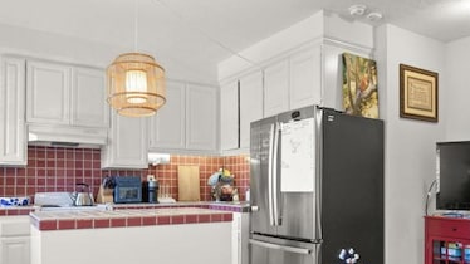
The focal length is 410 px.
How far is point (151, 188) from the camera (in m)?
4.684
